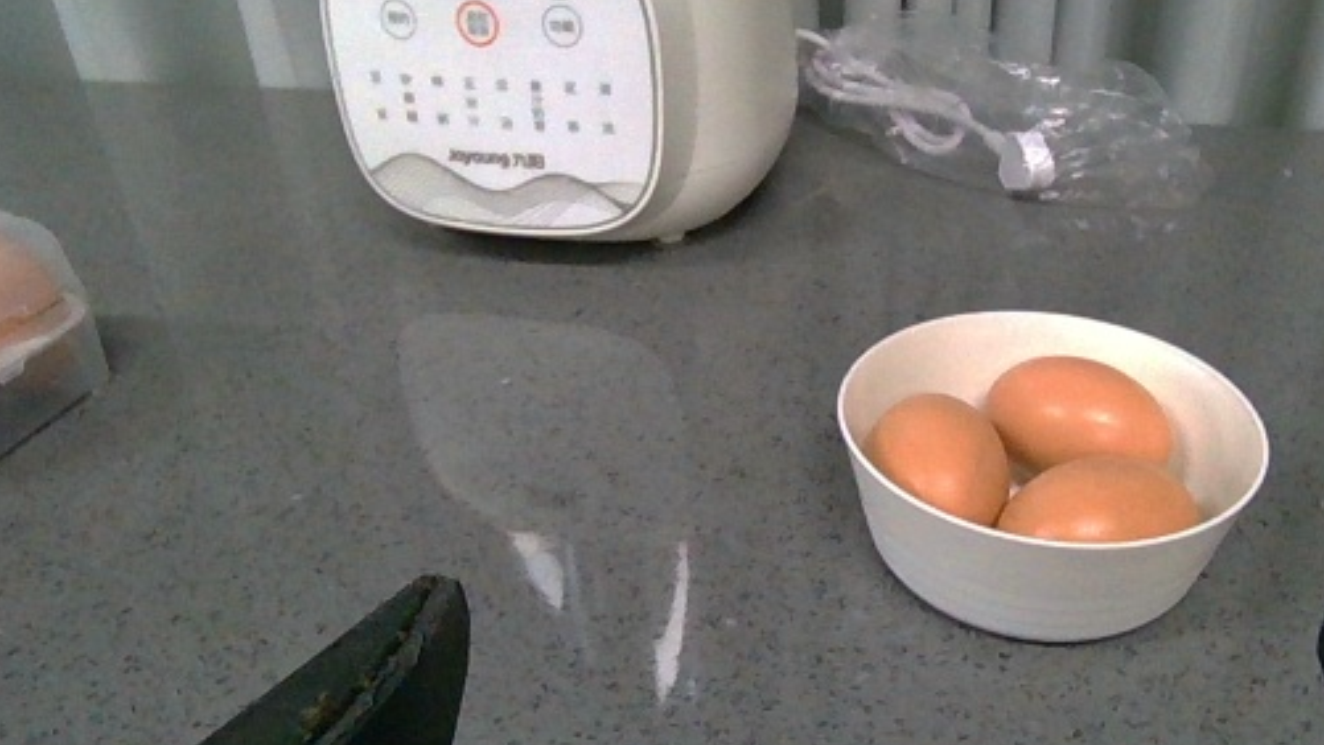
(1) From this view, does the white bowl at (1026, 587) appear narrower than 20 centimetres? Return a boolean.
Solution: true
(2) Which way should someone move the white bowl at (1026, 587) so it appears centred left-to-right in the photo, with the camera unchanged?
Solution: left
